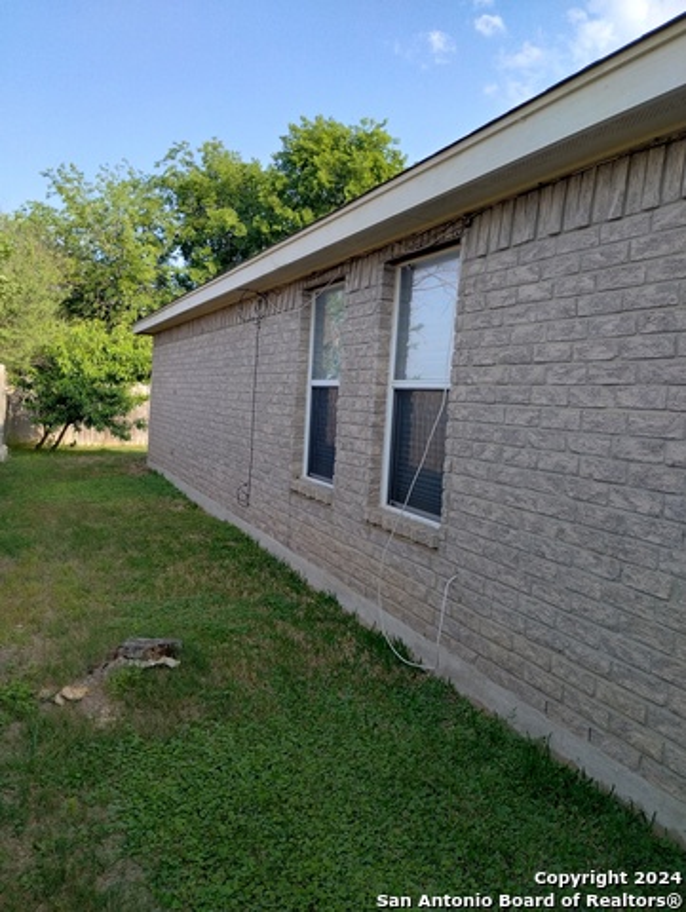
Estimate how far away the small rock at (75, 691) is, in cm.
341.0
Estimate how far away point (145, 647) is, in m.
3.959
